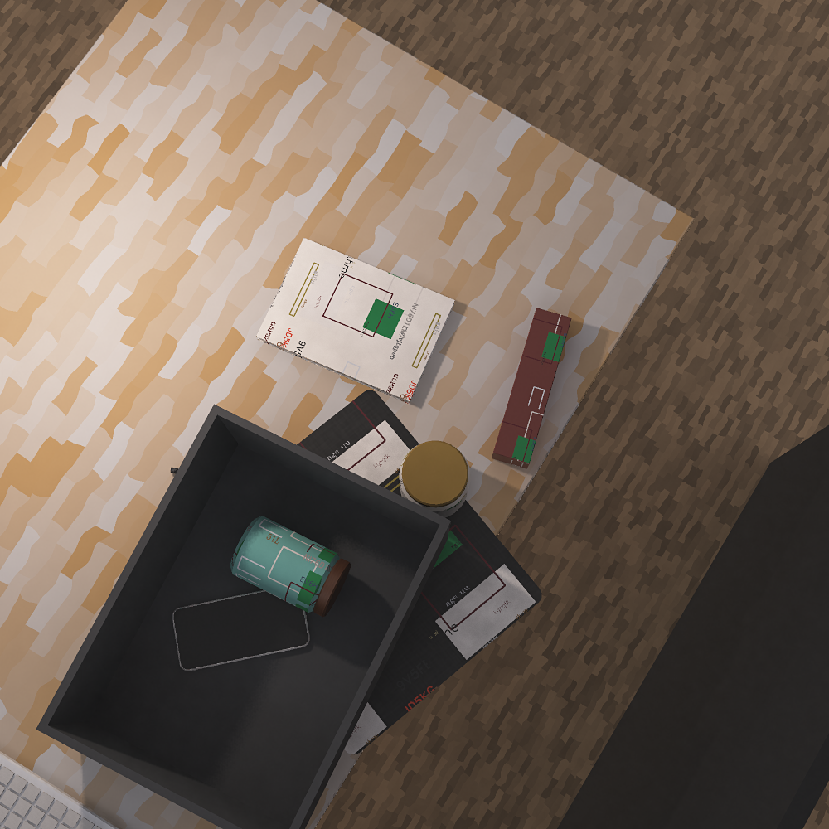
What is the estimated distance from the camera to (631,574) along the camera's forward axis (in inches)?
89.74

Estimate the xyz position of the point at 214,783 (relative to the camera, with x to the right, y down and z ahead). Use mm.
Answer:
(-239, 441, 1448)

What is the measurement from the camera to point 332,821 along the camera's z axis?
7.161 ft

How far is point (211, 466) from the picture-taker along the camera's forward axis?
146.2 cm

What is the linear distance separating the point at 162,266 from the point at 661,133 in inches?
50.11

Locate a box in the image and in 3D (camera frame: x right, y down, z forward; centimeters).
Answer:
(531, 388), at (14.7, -3.3, 152.0)

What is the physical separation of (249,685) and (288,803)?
0.146 m

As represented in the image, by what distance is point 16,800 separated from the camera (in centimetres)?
143.4

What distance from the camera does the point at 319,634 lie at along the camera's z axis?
4.877ft

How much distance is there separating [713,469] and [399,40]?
42.92 inches

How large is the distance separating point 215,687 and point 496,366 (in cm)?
53.3

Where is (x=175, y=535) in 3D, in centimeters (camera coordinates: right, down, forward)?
(-28.6, 14.5, 144.9)

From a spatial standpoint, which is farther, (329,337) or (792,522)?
(792,522)

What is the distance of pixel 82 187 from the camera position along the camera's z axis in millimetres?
1621

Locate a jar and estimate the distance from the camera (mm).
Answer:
[435,477], 1434 mm

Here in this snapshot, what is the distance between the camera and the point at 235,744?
145.8 cm

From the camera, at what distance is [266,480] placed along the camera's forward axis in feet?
5.017

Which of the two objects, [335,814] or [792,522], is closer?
[792,522]

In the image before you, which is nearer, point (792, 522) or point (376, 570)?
point (376, 570)
